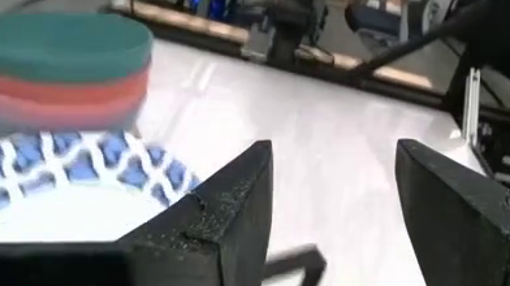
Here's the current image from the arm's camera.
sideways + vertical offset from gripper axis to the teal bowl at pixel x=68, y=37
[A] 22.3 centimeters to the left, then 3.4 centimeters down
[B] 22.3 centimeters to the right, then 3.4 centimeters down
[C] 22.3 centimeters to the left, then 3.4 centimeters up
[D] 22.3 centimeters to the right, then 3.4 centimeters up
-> [A] 22.3 centimeters to the left, then 3.4 centimeters down
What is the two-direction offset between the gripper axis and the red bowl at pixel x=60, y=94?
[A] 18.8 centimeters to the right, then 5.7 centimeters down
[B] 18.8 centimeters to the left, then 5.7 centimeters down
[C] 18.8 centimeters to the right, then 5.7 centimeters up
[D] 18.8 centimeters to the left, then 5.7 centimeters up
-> [B] 18.8 centimeters to the left, then 5.7 centimeters down
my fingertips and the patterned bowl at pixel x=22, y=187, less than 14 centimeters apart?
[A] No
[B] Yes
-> [A] No
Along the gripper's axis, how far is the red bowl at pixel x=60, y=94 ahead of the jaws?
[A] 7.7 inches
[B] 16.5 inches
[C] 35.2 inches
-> [A] 7.7 inches
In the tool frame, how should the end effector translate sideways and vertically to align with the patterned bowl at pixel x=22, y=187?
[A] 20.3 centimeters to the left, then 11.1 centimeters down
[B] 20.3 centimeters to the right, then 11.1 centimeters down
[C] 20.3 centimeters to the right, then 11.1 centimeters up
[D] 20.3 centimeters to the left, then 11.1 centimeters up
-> [A] 20.3 centimeters to the left, then 11.1 centimeters down
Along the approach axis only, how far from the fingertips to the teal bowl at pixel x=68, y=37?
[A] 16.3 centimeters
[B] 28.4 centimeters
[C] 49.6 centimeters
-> [B] 28.4 centimeters
